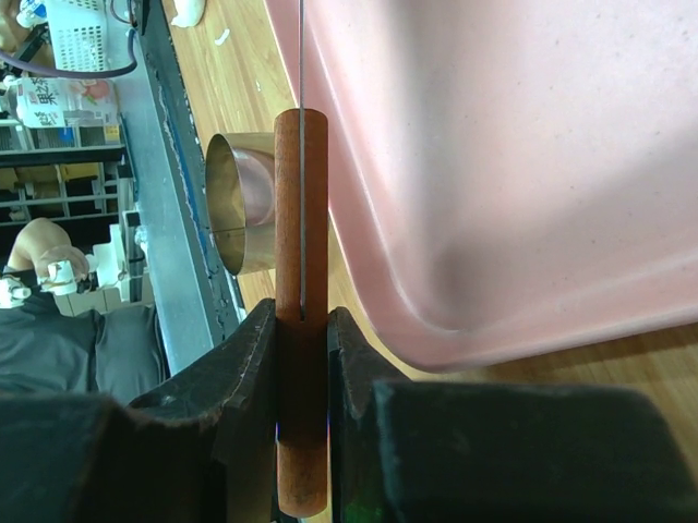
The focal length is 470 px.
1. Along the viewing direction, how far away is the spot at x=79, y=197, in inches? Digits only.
164.2
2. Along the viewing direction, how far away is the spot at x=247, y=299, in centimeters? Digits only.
33.3
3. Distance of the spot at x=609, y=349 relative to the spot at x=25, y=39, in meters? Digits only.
1.537
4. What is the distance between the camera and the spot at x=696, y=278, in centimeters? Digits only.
8.2
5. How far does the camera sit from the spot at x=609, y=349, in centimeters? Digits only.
10.0
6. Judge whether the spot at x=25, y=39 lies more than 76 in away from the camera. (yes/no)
no
